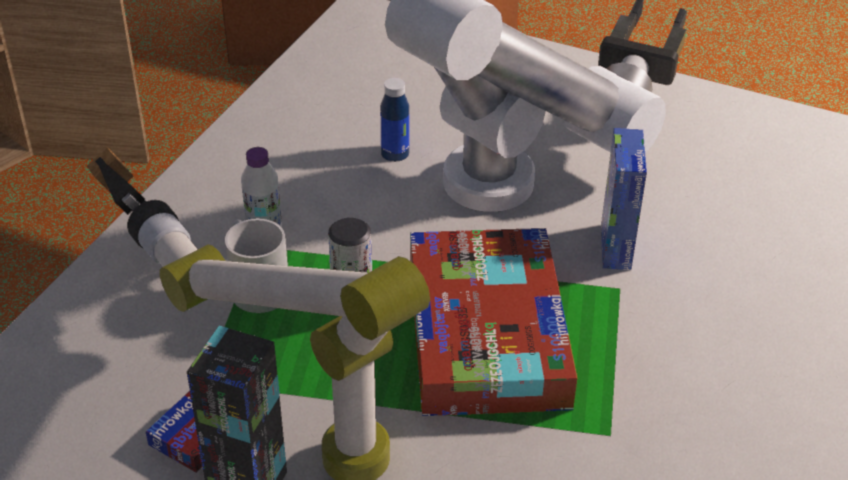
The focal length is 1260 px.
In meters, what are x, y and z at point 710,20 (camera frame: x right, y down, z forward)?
(0.762, -0.584, 3.358)

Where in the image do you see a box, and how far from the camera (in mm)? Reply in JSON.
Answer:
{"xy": [623, 198], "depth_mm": 1629}

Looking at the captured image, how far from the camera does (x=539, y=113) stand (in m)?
1.747

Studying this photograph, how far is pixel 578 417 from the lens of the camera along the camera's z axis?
1512mm

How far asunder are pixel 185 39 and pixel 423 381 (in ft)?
6.595

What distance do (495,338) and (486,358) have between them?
0.035 metres

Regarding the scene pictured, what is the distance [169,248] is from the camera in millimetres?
1533

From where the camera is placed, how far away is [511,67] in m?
1.621

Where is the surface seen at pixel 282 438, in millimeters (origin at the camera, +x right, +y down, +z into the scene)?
(-157, 221, 1402)

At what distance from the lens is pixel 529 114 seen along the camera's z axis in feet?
5.673

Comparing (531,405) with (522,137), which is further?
(522,137)

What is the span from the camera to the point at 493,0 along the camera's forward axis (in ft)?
9.293

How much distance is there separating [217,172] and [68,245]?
0.917 meters

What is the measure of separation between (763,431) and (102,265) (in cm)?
88.5

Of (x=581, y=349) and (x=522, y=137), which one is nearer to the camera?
(x=581, y=349)

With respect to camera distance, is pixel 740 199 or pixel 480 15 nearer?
pixel 480 15

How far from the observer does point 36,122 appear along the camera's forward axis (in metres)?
2.826

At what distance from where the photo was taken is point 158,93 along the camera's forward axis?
3080 millimetres
